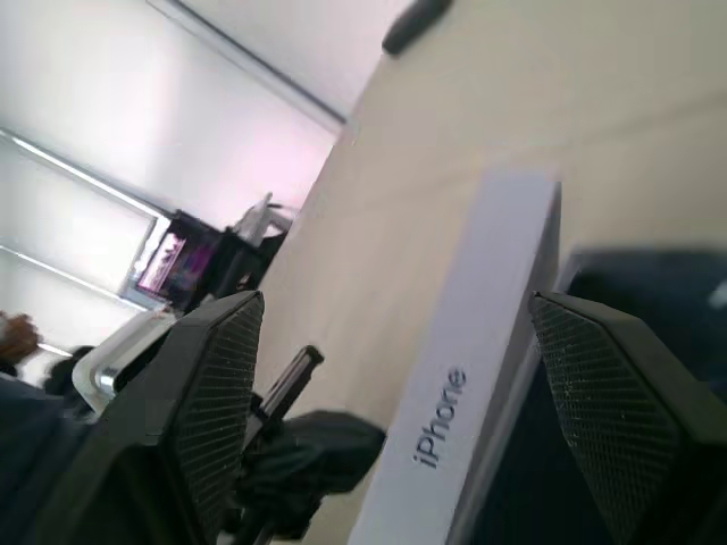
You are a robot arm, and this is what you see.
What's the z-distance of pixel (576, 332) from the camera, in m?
~0.083 metres
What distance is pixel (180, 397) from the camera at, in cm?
~6.0 centimetres
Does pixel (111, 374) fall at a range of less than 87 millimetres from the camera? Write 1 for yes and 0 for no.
0
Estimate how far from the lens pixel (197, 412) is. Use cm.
~6.3 centimetres
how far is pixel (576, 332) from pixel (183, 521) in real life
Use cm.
~7.2 centimetres
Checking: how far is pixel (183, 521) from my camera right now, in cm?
~6.1 centimetres
